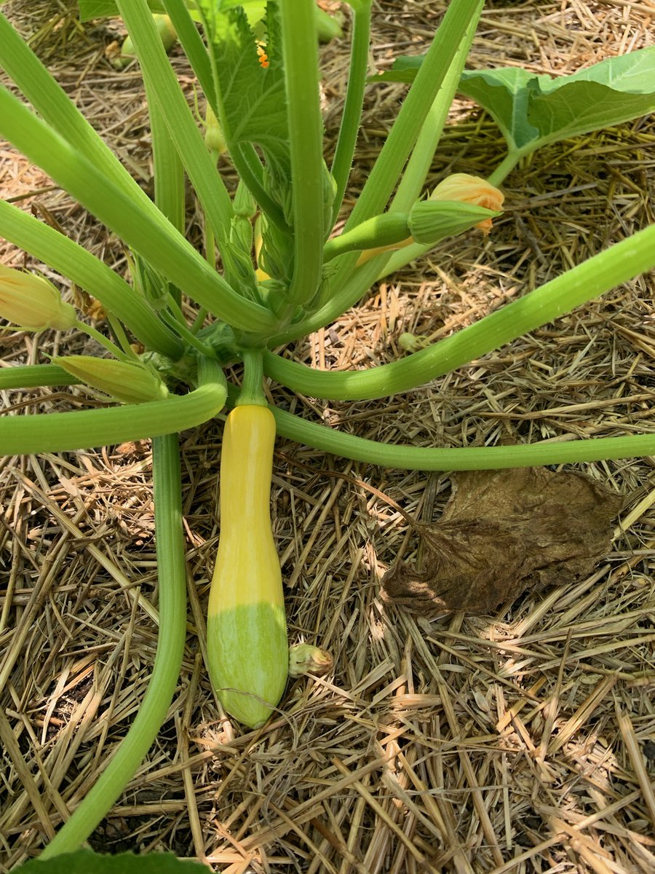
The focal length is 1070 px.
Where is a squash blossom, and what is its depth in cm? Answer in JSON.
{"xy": [453, 196], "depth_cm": 62.5}
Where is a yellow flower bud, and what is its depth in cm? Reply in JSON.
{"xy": [115, 377], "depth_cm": 54.6}
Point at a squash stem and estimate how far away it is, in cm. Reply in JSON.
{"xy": [252, 379], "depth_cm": 63.3}
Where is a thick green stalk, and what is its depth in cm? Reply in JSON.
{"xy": [161, 658], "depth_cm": 57.4}
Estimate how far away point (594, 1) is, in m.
0.83
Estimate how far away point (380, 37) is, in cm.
83.7
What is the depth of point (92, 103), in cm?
83.6
